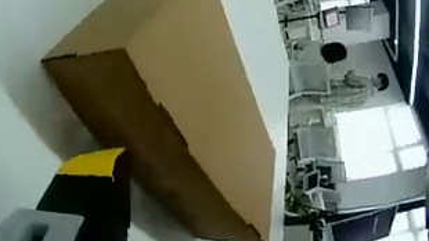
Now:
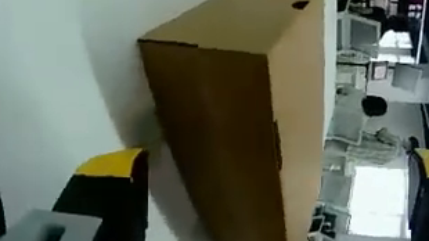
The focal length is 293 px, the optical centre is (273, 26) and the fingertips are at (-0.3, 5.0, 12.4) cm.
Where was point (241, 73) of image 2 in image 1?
[119, 70]
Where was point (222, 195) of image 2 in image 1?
[166, 183]
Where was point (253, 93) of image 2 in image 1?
[134, 85]
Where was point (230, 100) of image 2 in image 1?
[122, 96]
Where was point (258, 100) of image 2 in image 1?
[140, 92]
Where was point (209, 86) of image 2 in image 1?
[100, 90]
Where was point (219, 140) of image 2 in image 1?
[133, 134]
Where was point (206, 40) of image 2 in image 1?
[87, 47]
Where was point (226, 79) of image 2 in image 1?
[109, 80]
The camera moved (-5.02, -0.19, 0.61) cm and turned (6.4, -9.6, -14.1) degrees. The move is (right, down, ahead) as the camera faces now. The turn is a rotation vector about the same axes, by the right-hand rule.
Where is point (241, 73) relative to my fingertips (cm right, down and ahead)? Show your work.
Same point in image 1: (119, 70)
Lens distortion: too large to triangulate
Estimated depth ≈ 15.2 cm
Right of the camera = (x - centre x) * depth / focal length = (241 - 273) * 15.2 / 293 = -1.7 cm
Down from the camera = (y - centre y) * depth / focal length = (73 - 26) * 15.2 / 293 = 2.4 cm
Offset = (right, down, depth) - fingertips = (-1.7, 2.4, 15.2) - (-0.3, 5.0, 12.4) = (-1.4, -2.6, 2.8) cm
Would closing now pinch that exact spot? no
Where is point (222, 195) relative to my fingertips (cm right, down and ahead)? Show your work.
Same point in image 1: (166, 183)
Lens distortion: too large to triangulate
Estimated depth ≈ 21.0 cm
Right of the camera ≈ -4.2 cm
Down from the camera ≈ 13.9 cm
Offset = (right, down, depth) - fingertips = (-4.2, 13.9, 21.0) - (-0.3, 5.0, 12.4) = (-3.9, 8.9, 8.6) cm
Would closing now pinch that exact spot? no
